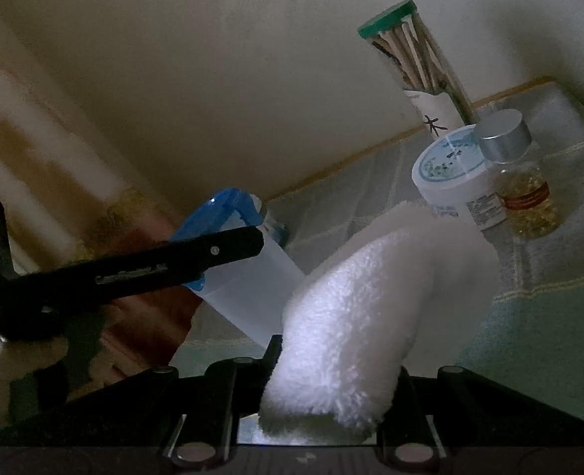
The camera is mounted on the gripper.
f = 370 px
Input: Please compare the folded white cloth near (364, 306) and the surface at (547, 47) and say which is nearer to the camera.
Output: folded white cloth near (364, 306)
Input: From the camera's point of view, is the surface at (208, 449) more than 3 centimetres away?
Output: yes
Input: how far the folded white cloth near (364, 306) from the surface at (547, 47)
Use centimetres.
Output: 49.2
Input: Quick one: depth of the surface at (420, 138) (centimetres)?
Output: 48.5
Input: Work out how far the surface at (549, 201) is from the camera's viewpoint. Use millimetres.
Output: 228
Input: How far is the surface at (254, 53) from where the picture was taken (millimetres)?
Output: 520
